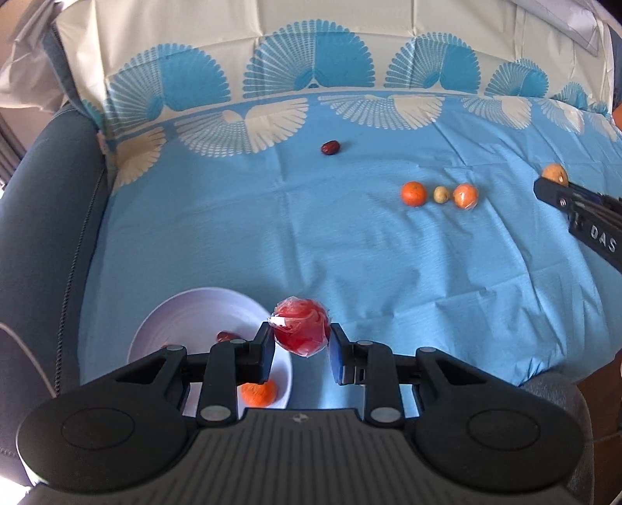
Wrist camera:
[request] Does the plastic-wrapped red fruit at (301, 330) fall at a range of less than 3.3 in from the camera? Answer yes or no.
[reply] no
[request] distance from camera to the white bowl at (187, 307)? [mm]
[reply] 325 mm
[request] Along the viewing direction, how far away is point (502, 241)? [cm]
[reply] 35.2 cm
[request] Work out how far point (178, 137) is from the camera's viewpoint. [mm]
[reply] 513 mm
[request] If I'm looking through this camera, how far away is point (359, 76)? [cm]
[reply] 50.9 cm
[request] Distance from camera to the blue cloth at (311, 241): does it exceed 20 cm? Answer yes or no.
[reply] yes
